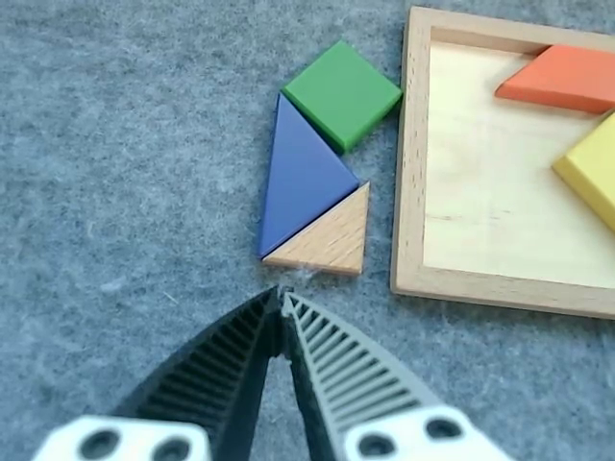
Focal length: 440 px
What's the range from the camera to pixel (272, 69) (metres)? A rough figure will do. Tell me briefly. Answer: Approximately 0.17 m.
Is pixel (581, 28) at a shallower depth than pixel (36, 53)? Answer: No.
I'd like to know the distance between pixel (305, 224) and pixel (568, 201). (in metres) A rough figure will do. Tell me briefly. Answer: Best guess: 0.10 m.
